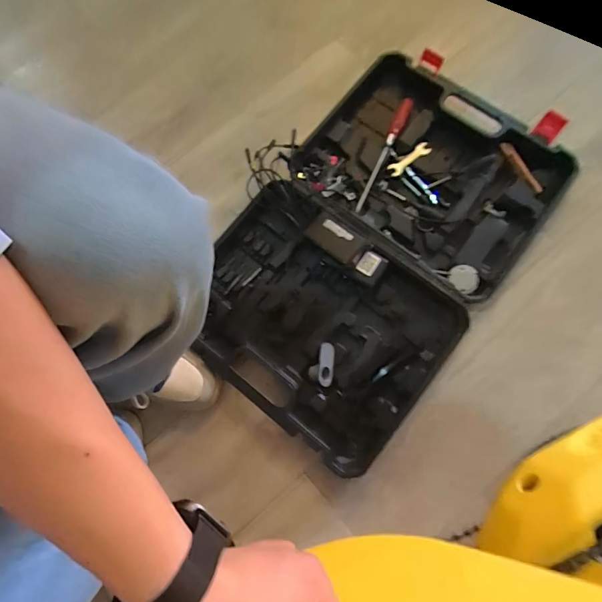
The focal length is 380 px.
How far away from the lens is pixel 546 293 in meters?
0.644

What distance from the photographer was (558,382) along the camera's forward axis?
61.1cm

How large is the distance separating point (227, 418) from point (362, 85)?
62.1 centimetres

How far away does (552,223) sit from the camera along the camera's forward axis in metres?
0.663

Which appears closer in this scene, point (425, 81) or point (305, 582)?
point (305, 582)

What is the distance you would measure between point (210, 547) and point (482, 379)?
0.538m

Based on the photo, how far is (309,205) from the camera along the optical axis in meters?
0.653

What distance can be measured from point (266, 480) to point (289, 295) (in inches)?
11.86

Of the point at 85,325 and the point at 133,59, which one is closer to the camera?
the point at 85,325

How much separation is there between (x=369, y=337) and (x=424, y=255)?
0.572 ft

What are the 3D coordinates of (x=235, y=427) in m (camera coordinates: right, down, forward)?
(-0.107, 0.206, 0.614)

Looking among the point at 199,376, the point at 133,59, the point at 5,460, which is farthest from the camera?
the point at 133,59

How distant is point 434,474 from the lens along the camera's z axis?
0.578m

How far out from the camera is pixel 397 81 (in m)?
0.684

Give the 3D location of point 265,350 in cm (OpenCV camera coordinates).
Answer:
(-5.9, 8.0, 61.9)

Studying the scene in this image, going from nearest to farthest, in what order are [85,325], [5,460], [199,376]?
1. [5,460]
2. [85,325]
3. [199,376]

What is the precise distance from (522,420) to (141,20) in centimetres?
102.4

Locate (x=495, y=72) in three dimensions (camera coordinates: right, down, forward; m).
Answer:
(0.426, -0.500, 0.827)

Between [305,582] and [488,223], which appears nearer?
[305,582]

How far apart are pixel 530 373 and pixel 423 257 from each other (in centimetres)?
25.7

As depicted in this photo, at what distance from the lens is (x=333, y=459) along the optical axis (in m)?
0.565

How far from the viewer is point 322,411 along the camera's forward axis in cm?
60.4

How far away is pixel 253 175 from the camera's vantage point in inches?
25.86
